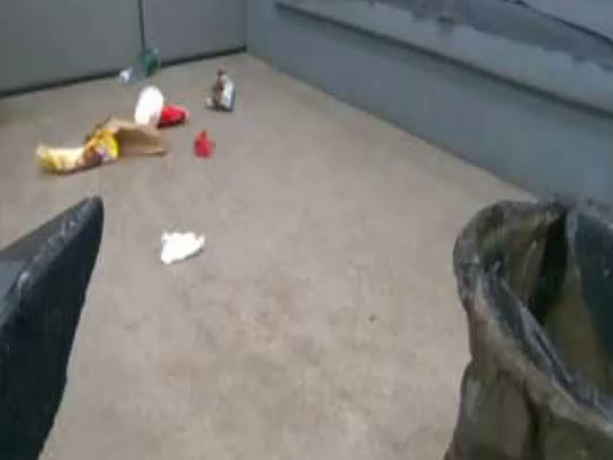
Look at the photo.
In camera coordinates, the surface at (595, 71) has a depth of 101 centimetres.
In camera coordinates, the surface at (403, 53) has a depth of 139 centimetres.
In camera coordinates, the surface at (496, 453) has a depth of 40 centimetres.
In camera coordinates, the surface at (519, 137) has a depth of 118 centimetres.
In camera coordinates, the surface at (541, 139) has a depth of 115 centimetres.
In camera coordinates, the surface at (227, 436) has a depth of 65 centimetres.
